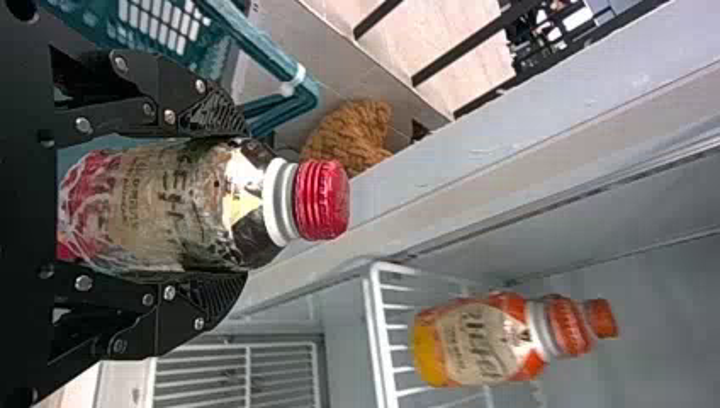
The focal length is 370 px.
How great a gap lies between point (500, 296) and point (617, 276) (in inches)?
11.83

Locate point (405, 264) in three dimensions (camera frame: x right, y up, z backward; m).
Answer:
(0.038, -0.059, -0.354)

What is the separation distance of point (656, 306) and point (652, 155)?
336 millimetres

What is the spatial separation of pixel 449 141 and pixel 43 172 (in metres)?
0.205

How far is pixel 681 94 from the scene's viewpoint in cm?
17.2

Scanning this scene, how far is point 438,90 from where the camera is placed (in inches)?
56.78

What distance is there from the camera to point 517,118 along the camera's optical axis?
0.689 feet

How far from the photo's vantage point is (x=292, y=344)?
77.6cm

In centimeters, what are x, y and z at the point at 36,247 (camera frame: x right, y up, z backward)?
(-7.1, -1.0, -7.9)

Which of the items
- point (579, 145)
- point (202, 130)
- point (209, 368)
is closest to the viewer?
point (202, 130)

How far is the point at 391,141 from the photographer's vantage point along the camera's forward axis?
4.850 feet

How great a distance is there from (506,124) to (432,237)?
0.119 meters

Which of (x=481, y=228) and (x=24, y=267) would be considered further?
(x=481, y=228)

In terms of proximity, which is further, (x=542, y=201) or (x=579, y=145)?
(x=542, y=201)

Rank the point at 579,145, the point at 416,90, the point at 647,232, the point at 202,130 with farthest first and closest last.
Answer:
the point at 416,90
the point at 647,232
the point at 579,145
the point at 202,130

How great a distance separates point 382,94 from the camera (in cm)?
125.4

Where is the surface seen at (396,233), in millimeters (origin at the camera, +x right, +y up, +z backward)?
(24, -25, -290)

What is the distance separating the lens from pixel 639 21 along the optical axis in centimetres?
18.2

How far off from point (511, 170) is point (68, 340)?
8.45 inches

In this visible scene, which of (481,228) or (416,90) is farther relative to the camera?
(416,90)

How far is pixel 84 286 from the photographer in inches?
3.53

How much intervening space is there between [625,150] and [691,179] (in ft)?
0.315

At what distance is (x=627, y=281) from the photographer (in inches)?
18.59
